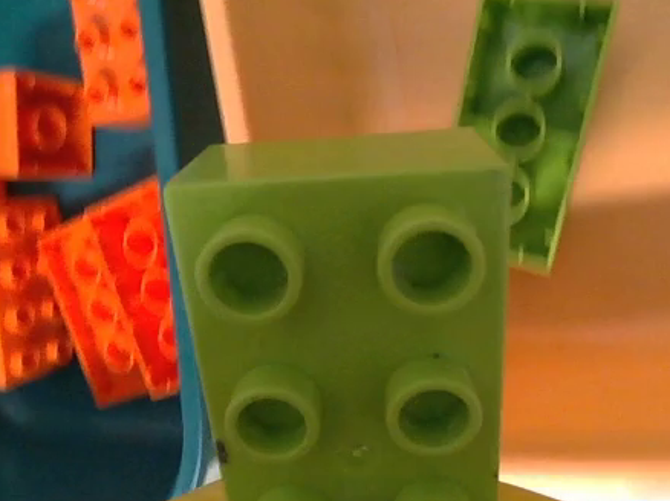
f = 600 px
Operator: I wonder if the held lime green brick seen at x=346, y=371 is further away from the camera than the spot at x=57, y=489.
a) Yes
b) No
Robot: b
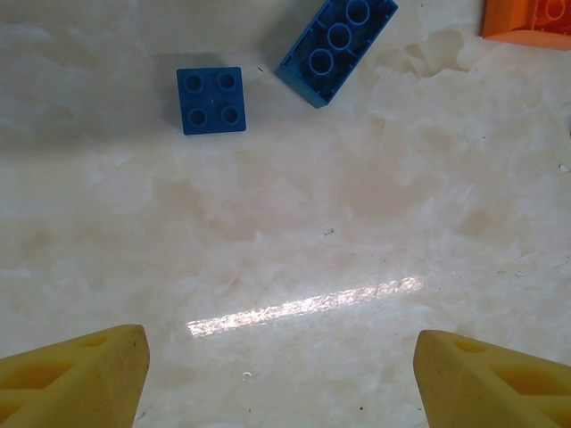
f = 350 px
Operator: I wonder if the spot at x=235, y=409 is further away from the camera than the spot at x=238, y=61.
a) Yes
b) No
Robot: a
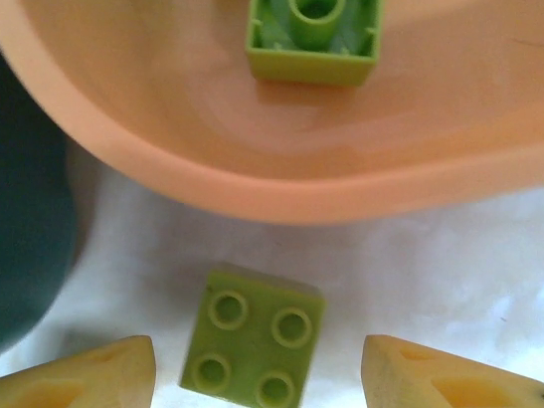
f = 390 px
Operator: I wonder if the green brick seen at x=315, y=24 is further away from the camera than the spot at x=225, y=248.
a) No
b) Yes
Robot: a
